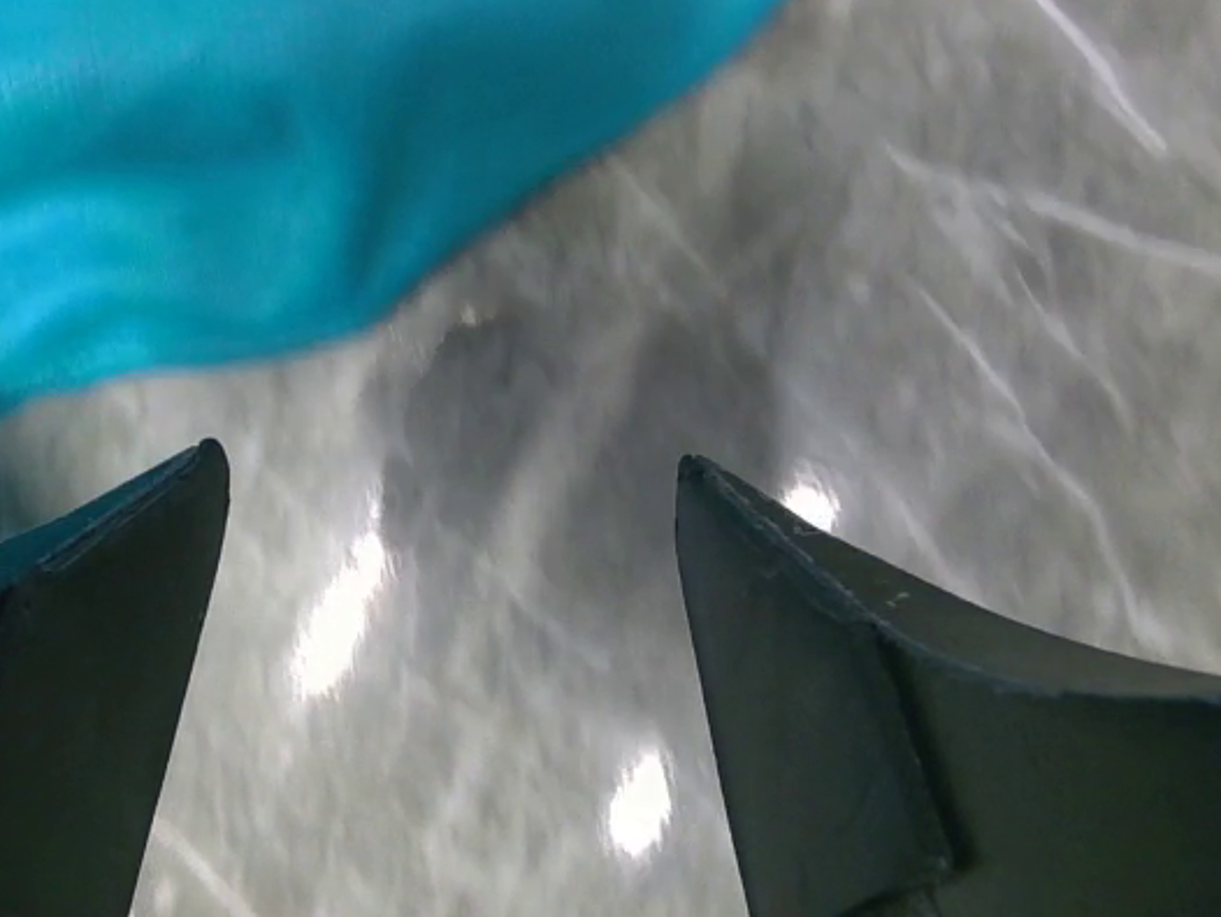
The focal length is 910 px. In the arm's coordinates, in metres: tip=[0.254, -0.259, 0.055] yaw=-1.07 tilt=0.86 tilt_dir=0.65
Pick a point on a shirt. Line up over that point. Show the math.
Shirt: at (212, 61)
Spot straight below the gripper: (492, 442)
Error right in the image ≈ -0.032 m
Error up in the image ≈ 0.062 m
Image right, in the arm's axes = (cos(yaw), sin(yaw)) = (cos(-1.07), sin(-1.07)) = (0.480, -0.877)
Image up, in the arm's axes = (-sin(yaw), cos(yaw)) = (0.877, 0.480)
Move = error right × image right + error up × image up = -0.032 × (0.480, -0.877) + 0.062 × (0.877, 0.480) = (0.039, 0.058) m
Target = tip + move = (0.254, -0.259) + (0.039, 0.058) = (0.293, -0.201) m
Distance to move = √(0.039² + 0.058²) = 0.070 m
Lined up before the move (within 0.02 m)? 0.070 ≥ 0.02, so no
